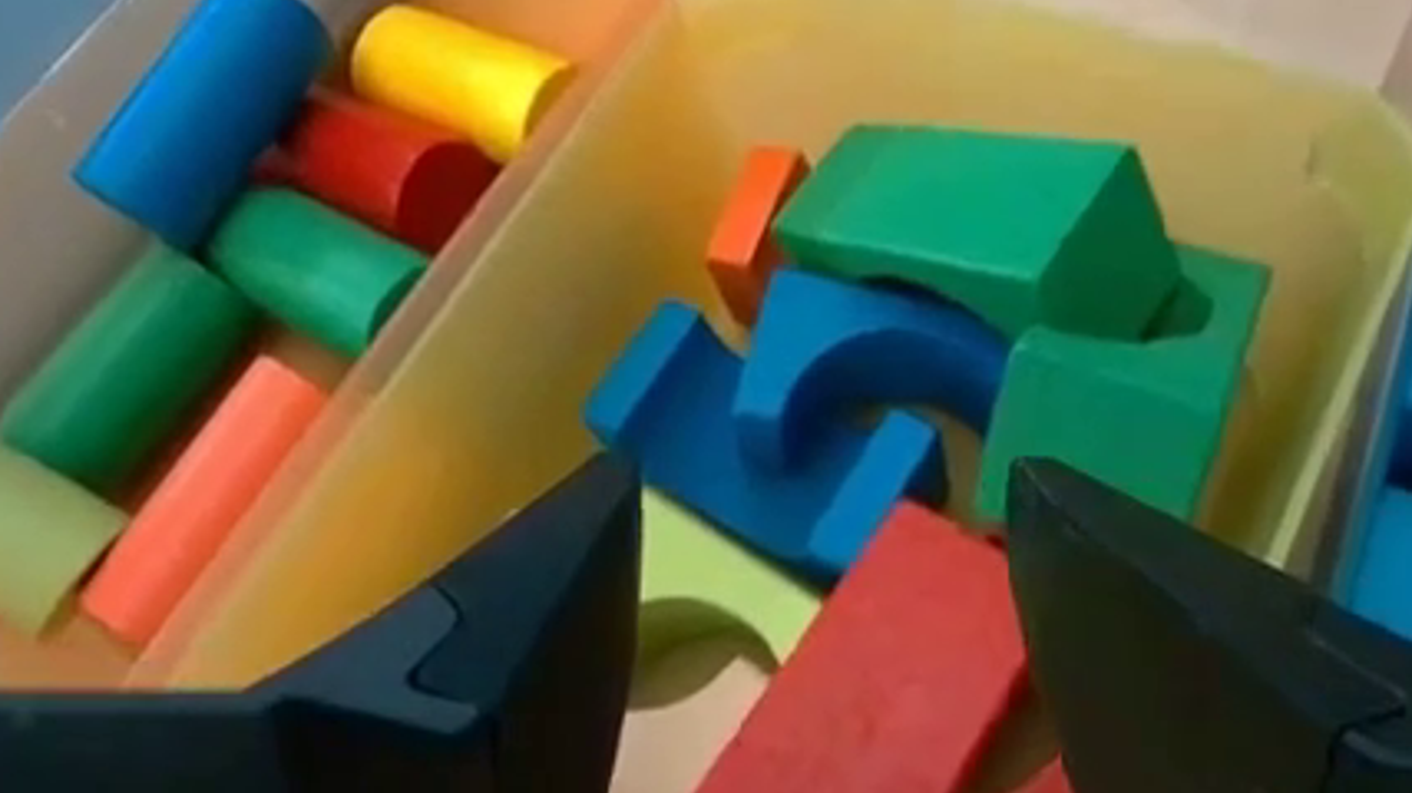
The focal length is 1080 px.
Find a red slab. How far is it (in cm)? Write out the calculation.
Location: (858, 705)
Opposite edges: (786, 664), (965, 789)
Apparent span = sqrt((965 - 786)^2 + (789 - 664)^2) = 218 px
Actual span ≈ 3.0 cm
Distance from the camera = focal length * actual span / apparent span = 1080 * 3.0 / 218 = 14.9 cm
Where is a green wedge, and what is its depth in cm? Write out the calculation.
Location: (977, 213)
Opposite edges: (779, 215), (1174, 252)
Apparent span = sqrt((1174 - 779)^2 + (252 - 215)^2) = 397 px
Actual span ≈ 6.8 cm
Distance from the camera = focal length * actual span / apparent span = 1080 * 6.8 / 397 = 18.5 cm
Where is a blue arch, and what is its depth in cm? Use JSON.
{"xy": [788, 391], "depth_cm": 18.4}
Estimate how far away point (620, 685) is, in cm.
9.3
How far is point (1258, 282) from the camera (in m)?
0.175
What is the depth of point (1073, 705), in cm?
8.9
